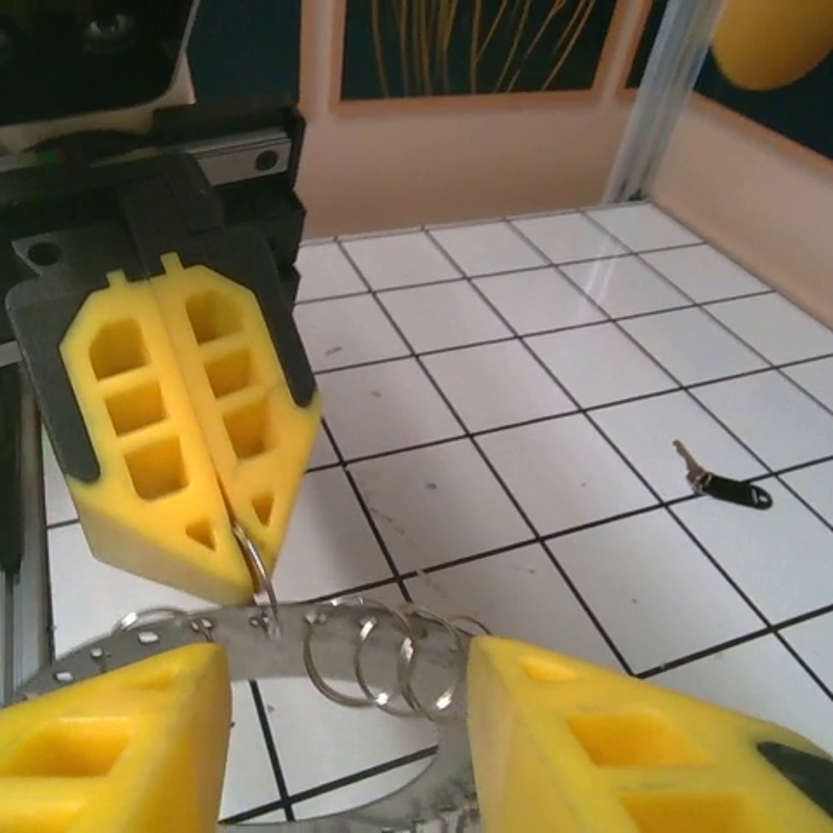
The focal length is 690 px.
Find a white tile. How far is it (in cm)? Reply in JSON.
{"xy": [663, 603], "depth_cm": 41.2}
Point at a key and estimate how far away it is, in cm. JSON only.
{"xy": [708, 485], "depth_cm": 48.2}
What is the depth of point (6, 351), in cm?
16.4
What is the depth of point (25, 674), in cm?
35.7
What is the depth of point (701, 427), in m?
0.53
